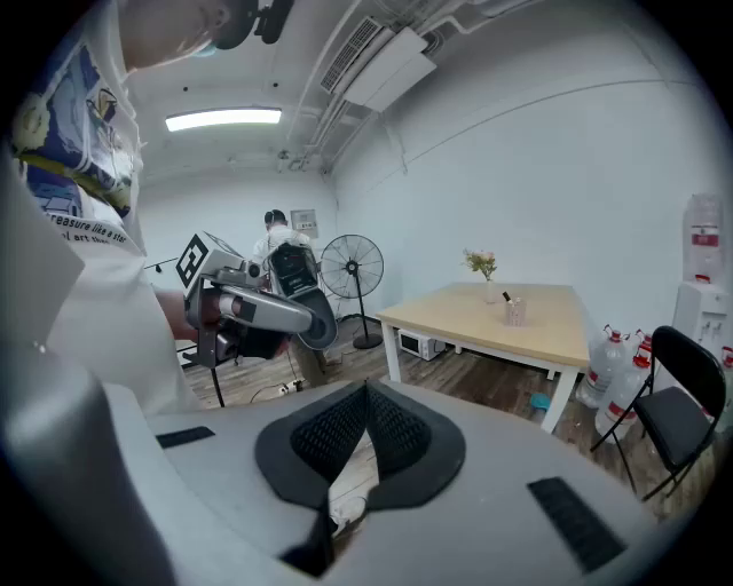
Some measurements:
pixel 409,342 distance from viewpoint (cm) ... 183
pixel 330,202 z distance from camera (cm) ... 316
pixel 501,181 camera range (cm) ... 101
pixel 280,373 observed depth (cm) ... 182
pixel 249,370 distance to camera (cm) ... 191
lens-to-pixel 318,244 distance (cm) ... 312
